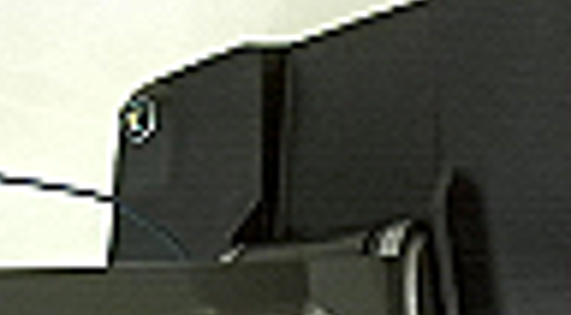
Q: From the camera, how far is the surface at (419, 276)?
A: About 0.352 m.
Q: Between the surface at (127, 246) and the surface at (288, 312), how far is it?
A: About 0.403 m.
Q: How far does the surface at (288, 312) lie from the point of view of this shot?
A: About 0.282 m.
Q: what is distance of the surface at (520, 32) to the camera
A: About 0.424 m.
